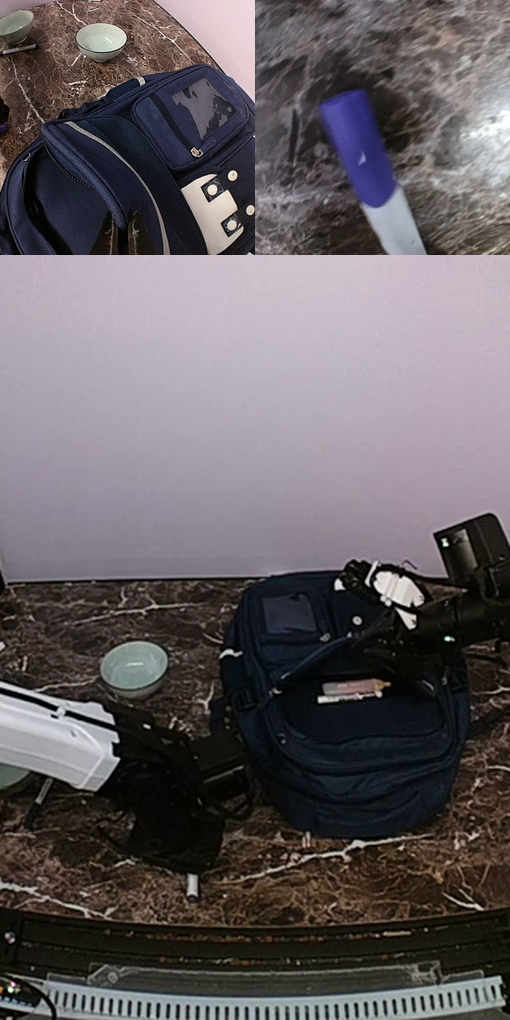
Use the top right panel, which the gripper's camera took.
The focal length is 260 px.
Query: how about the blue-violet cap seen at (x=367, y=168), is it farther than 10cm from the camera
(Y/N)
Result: N
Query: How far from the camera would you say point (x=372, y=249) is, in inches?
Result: 3.4in from the camera.
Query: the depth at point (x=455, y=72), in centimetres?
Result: Approximately 6.6cm.
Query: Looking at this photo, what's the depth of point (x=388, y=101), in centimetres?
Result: Roughly 7.0cm from the viewpoint.
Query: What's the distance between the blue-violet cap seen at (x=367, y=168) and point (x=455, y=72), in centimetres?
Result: Best guess: 3.4cm.
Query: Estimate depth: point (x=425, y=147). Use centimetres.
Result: Estimated at 7.4cm.
